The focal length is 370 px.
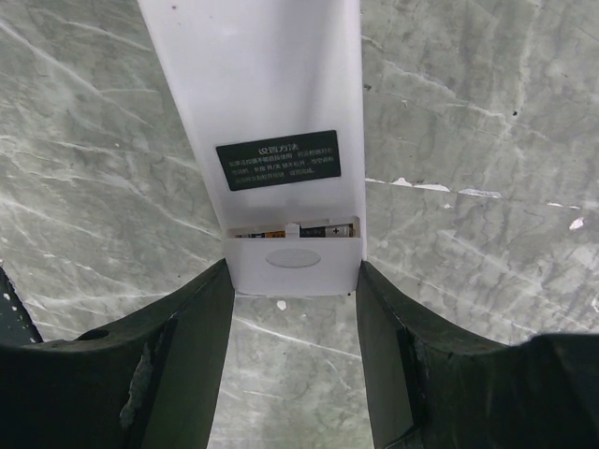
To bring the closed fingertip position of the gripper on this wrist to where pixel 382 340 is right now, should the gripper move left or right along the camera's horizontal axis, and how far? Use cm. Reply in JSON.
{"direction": "right", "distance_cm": 2.3}

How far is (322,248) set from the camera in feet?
0.443

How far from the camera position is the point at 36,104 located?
0.395 feet

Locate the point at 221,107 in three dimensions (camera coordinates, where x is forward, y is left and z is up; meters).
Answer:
(0.108, 0.025, 0.034)

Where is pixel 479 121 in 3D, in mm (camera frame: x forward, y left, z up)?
(127, -60, 35)

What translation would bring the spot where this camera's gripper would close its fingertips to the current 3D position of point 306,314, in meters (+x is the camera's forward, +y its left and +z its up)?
(0.052, -0.005, -0.032)

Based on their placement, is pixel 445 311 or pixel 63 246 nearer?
pixel 63 246

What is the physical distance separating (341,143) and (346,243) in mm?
38

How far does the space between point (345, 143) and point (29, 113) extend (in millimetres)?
106

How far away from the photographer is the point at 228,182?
0.123 m

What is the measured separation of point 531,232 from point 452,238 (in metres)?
0.035

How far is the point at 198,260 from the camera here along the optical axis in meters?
0.171

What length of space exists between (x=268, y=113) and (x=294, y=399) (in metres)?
0.231

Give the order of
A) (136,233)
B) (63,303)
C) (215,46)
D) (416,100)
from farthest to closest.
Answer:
(63,303) > (136,233) > (416,100) > (215,46)

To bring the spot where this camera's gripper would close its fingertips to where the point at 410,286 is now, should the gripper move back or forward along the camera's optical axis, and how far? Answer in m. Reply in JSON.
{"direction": "forward", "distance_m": 0.037}

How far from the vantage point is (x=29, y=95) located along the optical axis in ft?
0.388

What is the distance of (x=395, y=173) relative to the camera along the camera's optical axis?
141mm

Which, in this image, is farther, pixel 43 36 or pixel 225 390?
pixel 225 390

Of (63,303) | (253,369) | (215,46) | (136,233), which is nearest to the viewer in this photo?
(215,46)

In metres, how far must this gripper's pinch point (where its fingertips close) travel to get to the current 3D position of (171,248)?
0.058

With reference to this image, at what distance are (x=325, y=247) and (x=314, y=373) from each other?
0.144 m

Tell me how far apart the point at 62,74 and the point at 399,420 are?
0.134 metres

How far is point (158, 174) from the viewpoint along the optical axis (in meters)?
0.139

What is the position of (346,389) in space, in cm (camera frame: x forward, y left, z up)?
(26.3, -2.9, -12.0)

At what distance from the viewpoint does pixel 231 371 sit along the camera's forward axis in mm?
242

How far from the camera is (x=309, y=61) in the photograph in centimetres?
10.1

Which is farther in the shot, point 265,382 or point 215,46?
point 265,382
